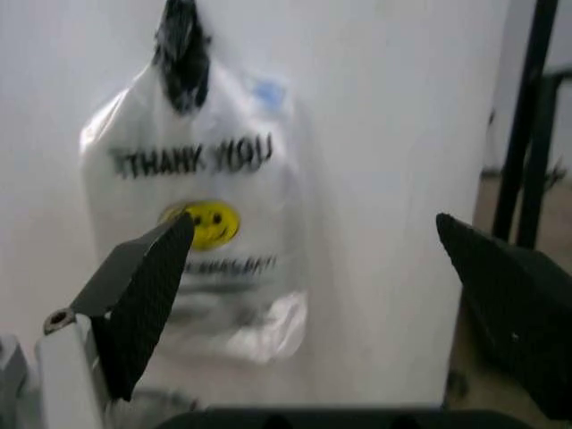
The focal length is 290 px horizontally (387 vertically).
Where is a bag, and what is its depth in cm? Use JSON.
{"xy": [197, 140], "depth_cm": 45.2}
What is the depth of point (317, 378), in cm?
59.5
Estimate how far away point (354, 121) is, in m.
0.48
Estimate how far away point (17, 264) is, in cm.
53.1
